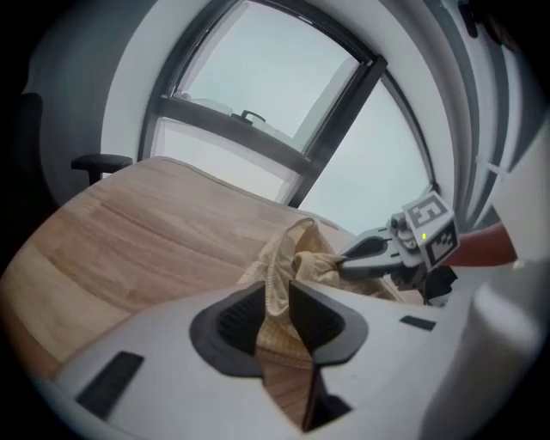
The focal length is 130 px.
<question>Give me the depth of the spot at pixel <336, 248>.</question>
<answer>389mm</answer>
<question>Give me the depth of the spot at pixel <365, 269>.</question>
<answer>164mm</answer>
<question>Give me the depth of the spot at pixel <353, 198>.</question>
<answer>954mm</answer>
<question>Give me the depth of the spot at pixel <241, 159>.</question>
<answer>667mm</answer>
